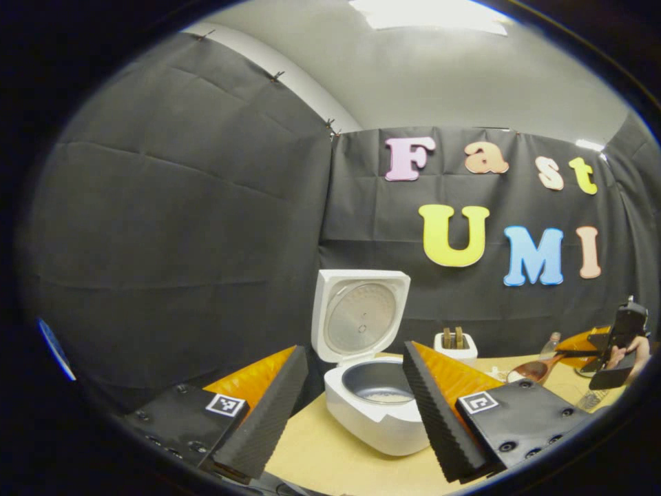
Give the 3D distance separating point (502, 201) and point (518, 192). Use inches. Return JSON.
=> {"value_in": 4.9}
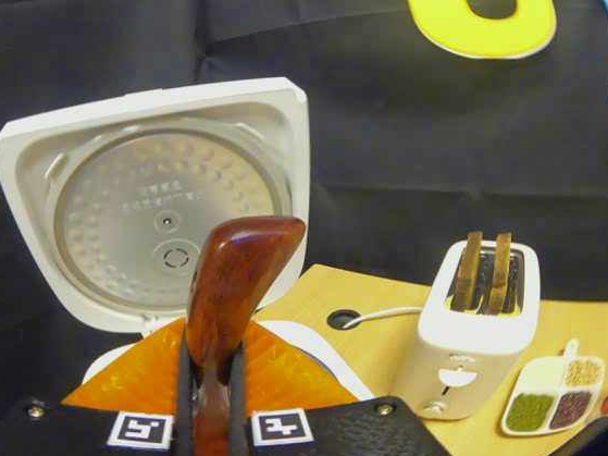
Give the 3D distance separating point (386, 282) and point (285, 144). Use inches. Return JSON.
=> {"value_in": 18.6}
